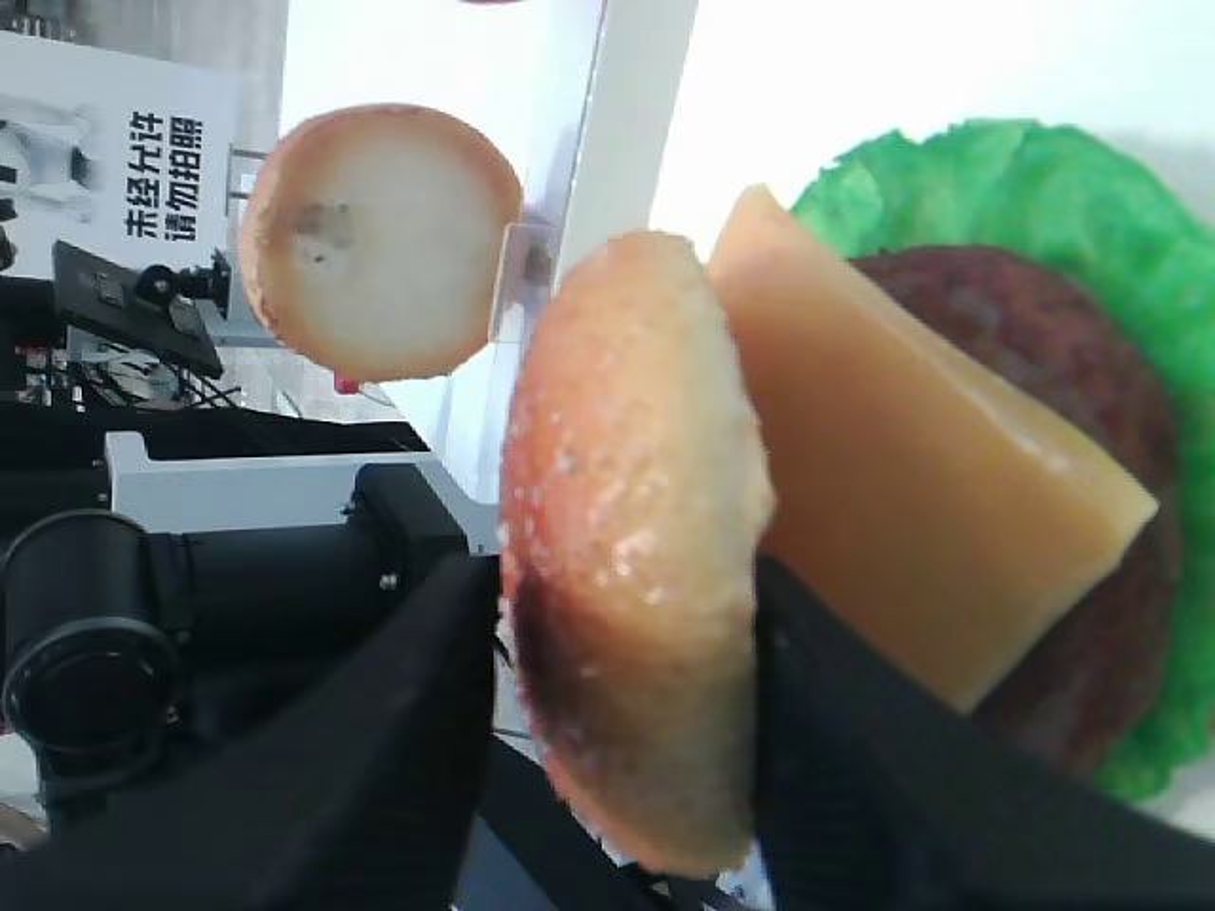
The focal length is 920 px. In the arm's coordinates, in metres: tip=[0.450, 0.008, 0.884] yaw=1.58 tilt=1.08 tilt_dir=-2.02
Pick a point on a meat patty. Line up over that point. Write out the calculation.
Meat patty: pixel (1077, 693)
Going straight down, the gripper lands at: (609, 616)
Offset right in the picture ≈ 0.031 m
Offset up in the picture ≈ -0.010 m
Picture right, in the arm's axes = (cos(yaw), sin(yaw)) = (cos(1.58), sin(1.58)) = (-0.009, 1.000)
Picture up, in the arm's axes = (-sin(yaw), cos(yaw)) = (-1.000, -0.009)
Move = offset right × picture right + offset up × picture up = 0.031 × (-0.009, 1.000) + (-0.010) × (-1.000, -0.009) = (0.010, 0.031) m
Target = tip + move = (0.450, 0.008) + (0.010, 0.031) = (0.460, 0.039) m
Distance to move = √(0.010² + 0.031²) = 0.033 m
Lined up already (within 0.02 m)? 0.033 ≥ 0.02, so no
